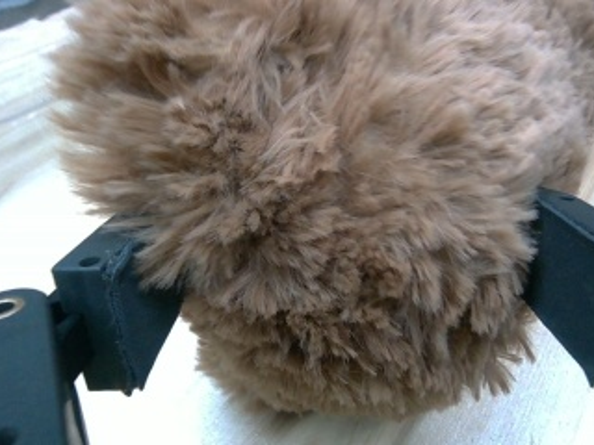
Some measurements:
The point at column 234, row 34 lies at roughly 75 mm from the camera.
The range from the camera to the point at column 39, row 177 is 251 mm.
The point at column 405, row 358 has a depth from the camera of 85 mm.
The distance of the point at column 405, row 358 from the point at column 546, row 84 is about 69 mm.
